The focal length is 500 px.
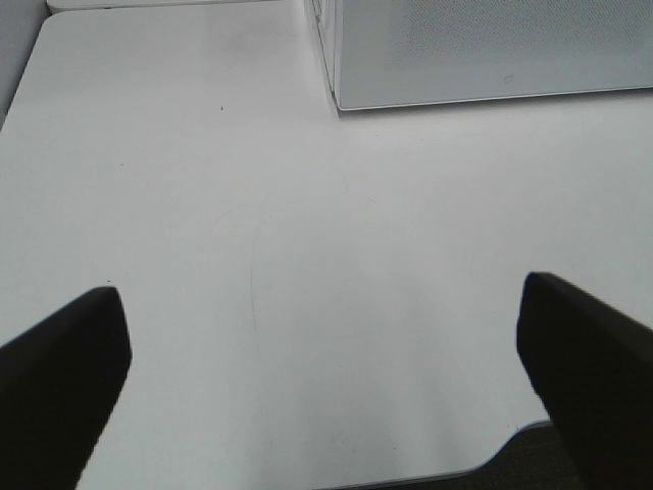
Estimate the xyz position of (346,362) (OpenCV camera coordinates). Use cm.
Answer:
(1.7, 10.6, 38.3)

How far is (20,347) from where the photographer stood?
9.2 cm

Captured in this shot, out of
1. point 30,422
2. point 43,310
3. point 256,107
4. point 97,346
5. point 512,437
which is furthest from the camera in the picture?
point 256,107

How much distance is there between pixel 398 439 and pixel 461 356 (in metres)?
0.081

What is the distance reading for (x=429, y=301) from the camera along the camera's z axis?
0.417 m

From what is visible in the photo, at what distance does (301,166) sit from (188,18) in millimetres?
310

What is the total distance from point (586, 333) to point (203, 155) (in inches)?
18.21

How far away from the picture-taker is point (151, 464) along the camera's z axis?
1.112ft

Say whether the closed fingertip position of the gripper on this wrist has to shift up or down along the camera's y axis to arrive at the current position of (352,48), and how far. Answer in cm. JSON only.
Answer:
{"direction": "up", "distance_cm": 19.4}

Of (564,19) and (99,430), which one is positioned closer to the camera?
(99,430)

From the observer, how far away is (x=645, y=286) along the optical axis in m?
0.428

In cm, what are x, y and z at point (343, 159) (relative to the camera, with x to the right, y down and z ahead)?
(1.9, -6.5, 51.5)

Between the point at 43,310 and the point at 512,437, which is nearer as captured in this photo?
the point at 512,437

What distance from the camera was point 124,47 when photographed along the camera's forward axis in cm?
62.8

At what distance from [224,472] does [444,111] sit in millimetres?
417

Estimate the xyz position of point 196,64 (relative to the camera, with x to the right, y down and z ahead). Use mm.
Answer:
(-154, -190, 609)

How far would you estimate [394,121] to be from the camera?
0.550m

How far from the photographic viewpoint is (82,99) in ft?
1.861

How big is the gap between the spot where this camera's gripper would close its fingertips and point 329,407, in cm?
26.3

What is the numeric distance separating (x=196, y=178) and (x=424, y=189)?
22.5 cm

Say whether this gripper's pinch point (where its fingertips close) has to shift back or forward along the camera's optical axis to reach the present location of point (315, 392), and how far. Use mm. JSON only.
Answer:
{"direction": "forward", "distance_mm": 249}

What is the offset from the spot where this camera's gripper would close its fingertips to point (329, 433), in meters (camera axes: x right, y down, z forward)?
(0.003, 0.115, 0.232)

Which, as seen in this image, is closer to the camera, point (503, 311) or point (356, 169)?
point (503, 311)

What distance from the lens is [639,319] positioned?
1.341 ft

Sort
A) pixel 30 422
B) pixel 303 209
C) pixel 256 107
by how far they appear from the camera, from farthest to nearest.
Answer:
pixel 256 107 > pixel 303 209 > pixel 30 422

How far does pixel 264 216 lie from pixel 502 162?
248 mm

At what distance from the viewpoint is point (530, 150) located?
20.71 inches
